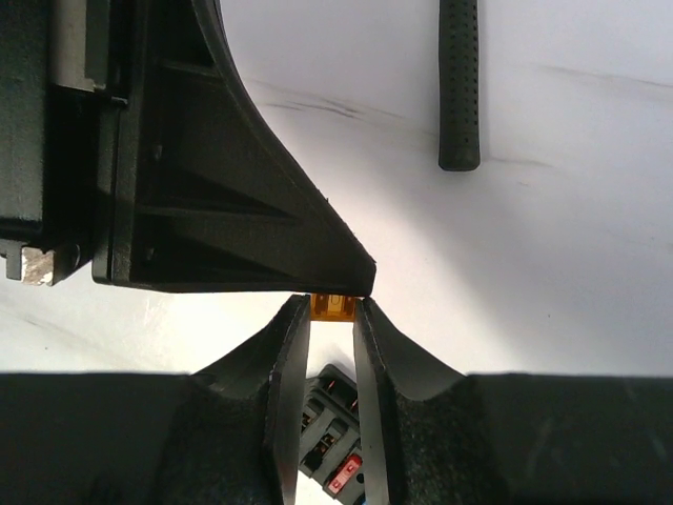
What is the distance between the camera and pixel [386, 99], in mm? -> 226 mm
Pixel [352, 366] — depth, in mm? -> 231 mm
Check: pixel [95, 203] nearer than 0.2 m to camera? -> yes
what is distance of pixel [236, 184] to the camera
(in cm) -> 12.6 cm
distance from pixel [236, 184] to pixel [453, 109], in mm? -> 128 mm
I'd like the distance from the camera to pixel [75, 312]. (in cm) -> 27.1 cm
